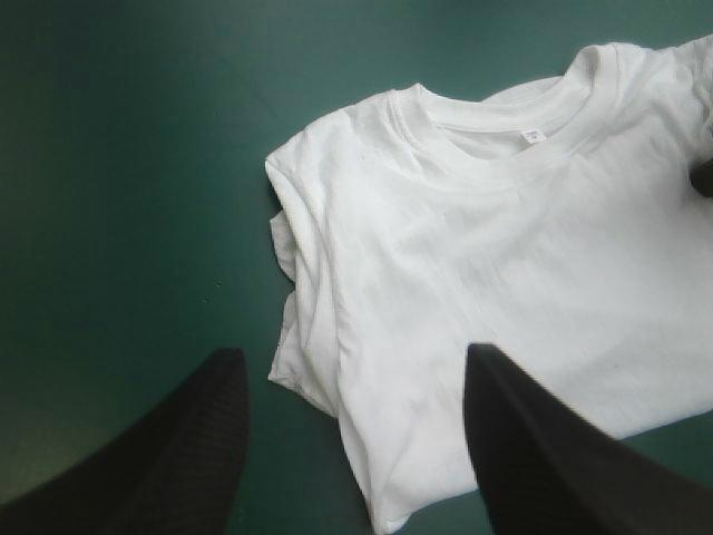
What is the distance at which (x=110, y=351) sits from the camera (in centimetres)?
35.8

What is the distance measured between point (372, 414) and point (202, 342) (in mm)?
122

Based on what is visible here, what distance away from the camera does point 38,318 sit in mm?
358

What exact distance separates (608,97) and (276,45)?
264 mm

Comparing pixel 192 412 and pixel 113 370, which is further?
pixel 113 370

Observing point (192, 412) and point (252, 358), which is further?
point (252, 358)

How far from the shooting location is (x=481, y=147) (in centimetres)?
42.0

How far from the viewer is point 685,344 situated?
395mm

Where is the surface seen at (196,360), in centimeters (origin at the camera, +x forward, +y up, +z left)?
(36.2, -7.9, 10.2)

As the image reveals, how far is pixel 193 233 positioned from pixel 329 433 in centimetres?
16.3

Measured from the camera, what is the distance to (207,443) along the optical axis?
92 millimetres

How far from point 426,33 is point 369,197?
15.4 centimetres

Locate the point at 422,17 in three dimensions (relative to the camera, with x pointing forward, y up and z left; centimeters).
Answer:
(45.0, 18.1, -5.7)

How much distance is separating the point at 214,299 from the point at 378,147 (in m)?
0.16

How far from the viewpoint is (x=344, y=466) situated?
0.35 metres

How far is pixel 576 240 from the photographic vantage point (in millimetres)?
409

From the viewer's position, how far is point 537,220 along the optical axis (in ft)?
1.34

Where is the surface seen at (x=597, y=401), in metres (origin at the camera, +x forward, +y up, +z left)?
(0.377, -0.110, -0.167)

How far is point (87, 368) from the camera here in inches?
13.92

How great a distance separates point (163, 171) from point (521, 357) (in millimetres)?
283

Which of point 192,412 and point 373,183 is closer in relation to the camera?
point 192,412
